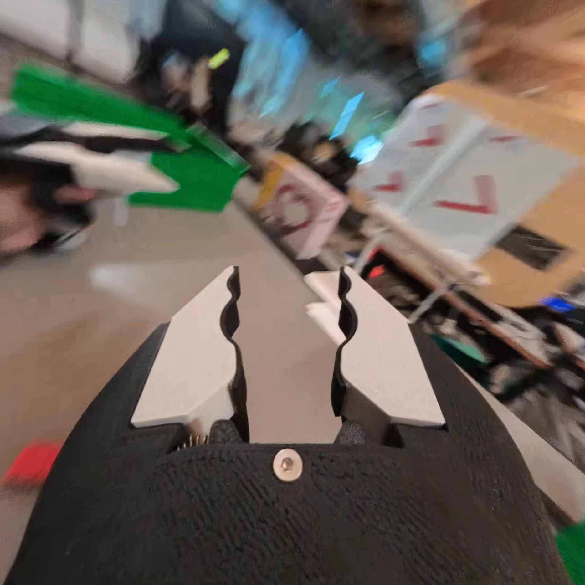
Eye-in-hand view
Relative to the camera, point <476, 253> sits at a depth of 0.355 metres.
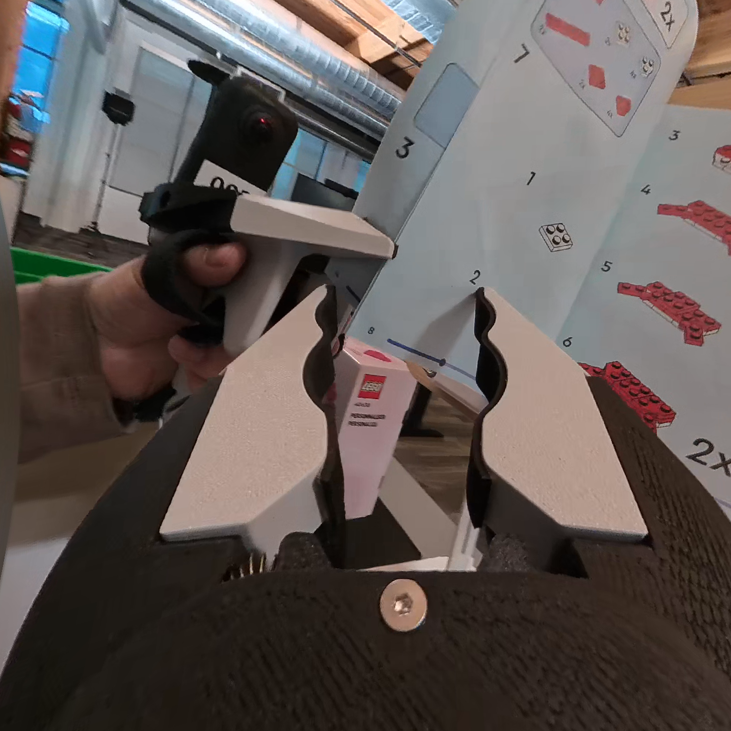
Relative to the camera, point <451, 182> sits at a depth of 0.125 metres.
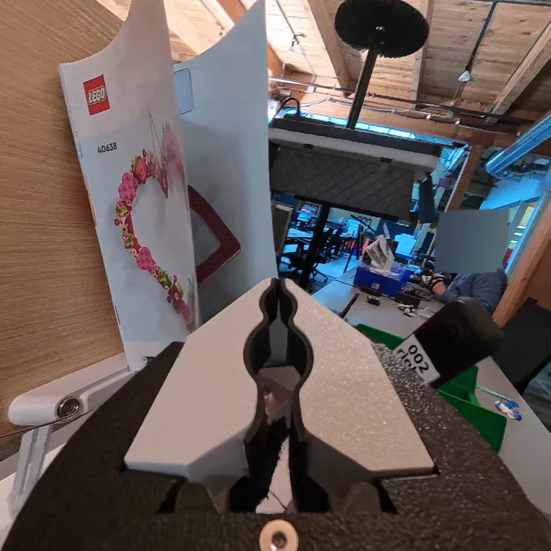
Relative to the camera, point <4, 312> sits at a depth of 0.155 metres.
